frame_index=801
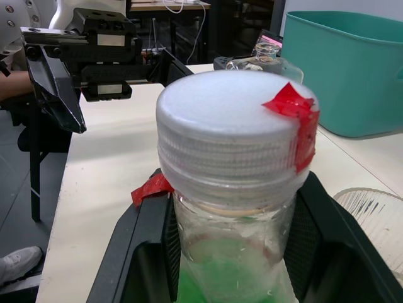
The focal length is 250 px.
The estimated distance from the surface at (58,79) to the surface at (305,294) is 5.2 inches.
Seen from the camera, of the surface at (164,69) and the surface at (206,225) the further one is the surface at (164,69).
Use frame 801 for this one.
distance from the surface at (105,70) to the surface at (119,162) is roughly 7.2 inches
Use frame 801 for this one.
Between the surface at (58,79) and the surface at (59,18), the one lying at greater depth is the surface at (59,18).
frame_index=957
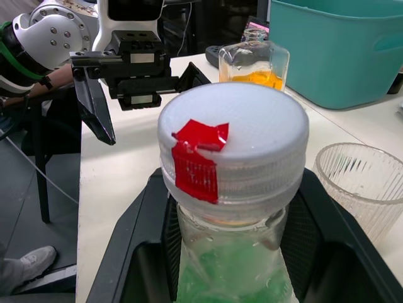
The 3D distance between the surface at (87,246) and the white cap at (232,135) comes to 9.5 inches.
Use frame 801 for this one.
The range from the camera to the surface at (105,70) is 6.4 inches.
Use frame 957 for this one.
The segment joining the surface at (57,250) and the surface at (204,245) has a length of 46.1 inches.
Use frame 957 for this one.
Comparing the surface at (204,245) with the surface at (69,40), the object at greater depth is the surface at (69,40).
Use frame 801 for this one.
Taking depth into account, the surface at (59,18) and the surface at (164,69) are 2.8 inches apart.
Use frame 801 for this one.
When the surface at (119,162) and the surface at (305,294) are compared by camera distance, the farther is the surface at (119,162).
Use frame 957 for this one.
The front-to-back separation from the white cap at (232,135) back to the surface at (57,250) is 37.4 inches.
